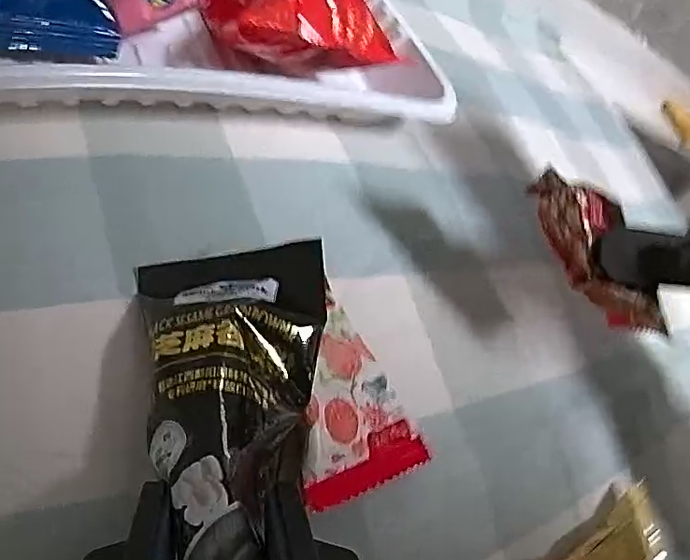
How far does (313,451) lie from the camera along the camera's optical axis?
0.476 feet

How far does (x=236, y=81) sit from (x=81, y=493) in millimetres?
136

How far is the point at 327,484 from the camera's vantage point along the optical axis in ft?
0.482

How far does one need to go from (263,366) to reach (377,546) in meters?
0.072

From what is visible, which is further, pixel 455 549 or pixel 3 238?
pixel 455 549

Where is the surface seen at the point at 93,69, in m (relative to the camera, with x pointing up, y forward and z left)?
(0.065, 0.152, 0.071)

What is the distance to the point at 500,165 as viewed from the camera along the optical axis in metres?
0.313

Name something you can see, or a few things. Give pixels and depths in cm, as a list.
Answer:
- big red bag (284,9): 19.2 cm
- white tray (88,89): 15.3 cm
- long black snack packet (228,449): 11.0 cm

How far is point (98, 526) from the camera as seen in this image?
11.8 cm

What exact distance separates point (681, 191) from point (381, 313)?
87.5 cm

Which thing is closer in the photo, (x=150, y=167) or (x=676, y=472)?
(x=150, y=167)

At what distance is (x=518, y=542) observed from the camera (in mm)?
188

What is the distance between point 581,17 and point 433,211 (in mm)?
431

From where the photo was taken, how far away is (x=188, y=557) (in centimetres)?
9.2

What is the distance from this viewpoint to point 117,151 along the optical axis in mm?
177

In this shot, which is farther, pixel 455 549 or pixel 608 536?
pixel 608 536

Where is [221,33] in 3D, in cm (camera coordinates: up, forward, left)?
(9.5, 20.2, 4.3)

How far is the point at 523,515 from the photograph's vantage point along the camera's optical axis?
0.641ft
